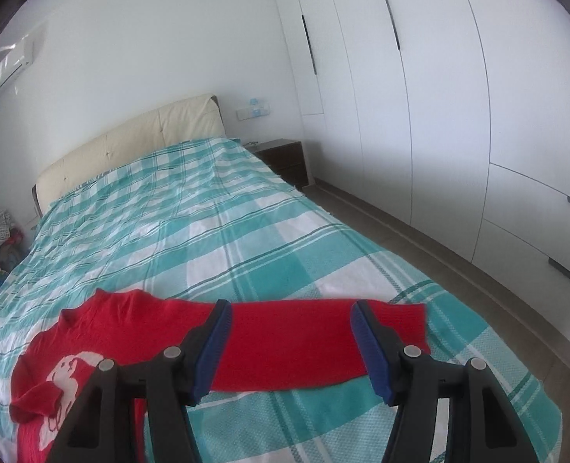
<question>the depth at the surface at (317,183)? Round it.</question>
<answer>about 6 ft</answer>
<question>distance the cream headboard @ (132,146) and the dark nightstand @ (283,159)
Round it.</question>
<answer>about 3 ft</answer>
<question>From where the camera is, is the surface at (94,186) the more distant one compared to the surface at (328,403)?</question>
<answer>yes</answer>
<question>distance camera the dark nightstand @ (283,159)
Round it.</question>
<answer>about 5 ft</answer>
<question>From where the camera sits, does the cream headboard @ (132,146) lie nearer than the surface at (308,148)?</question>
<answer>yes</answer>
